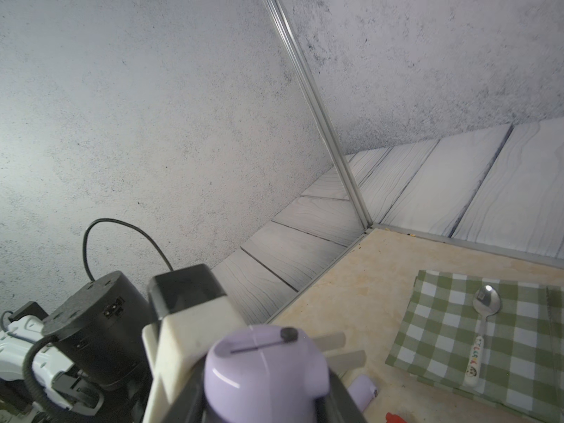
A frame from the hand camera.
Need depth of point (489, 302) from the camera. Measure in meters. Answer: 0.431 meters
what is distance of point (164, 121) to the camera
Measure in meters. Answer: 0.579 meters
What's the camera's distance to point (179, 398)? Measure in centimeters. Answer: 6.6 centimeters
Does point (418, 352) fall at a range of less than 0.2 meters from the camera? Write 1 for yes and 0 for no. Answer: 0
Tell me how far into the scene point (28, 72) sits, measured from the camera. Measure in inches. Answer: 18.0 inches
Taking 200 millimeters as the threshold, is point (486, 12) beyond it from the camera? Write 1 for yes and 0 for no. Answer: 1
